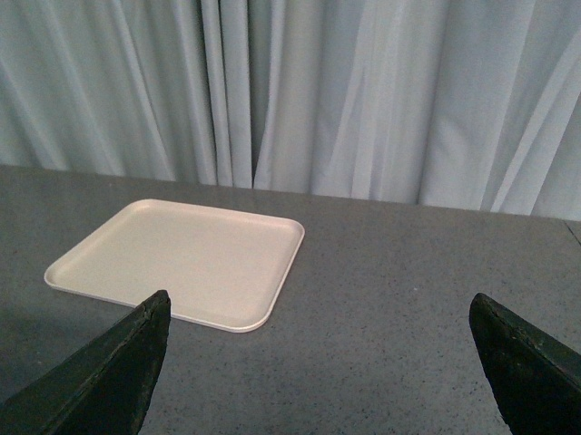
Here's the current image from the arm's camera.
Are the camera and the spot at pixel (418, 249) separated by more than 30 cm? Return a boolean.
true
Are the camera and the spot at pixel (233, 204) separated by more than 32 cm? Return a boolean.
true
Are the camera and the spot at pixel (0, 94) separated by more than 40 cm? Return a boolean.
true
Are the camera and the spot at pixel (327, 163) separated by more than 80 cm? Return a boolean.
false
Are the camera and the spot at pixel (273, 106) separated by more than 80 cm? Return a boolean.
false
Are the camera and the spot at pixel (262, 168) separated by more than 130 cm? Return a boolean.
false
